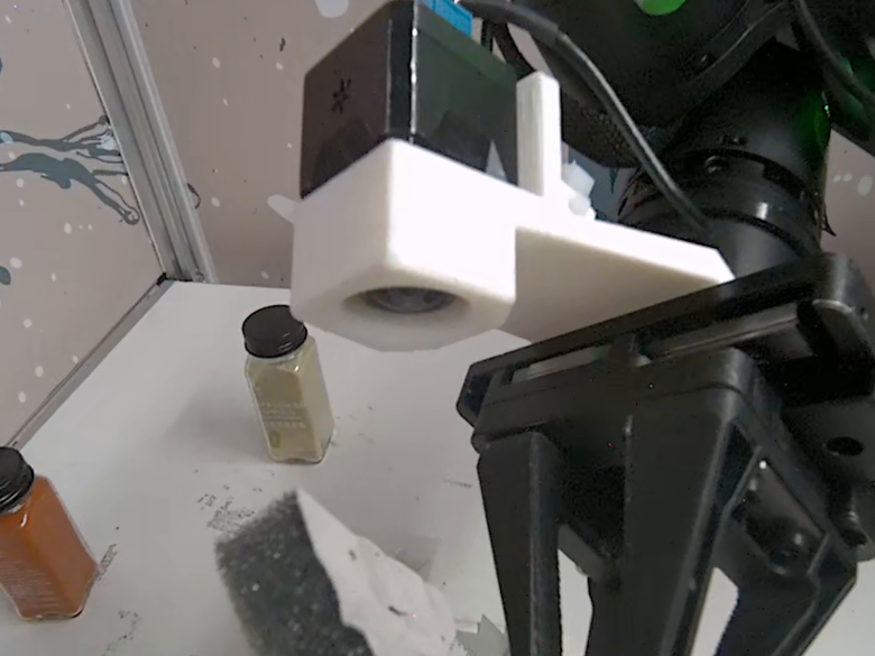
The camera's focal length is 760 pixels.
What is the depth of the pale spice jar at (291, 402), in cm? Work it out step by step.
Real span ~ 11.0 cm
Opposite edges: (268, 308), (306, 462)
Apparent span = sqrt((306 - 268)**2 + (462 - 308)**2) = 159 px
Depth = focal length * real span / apparent span = 760 * 11.0 / 159 = 52.6 cm
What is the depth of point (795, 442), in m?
0.16
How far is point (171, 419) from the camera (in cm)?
62.7
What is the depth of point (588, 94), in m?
0.18
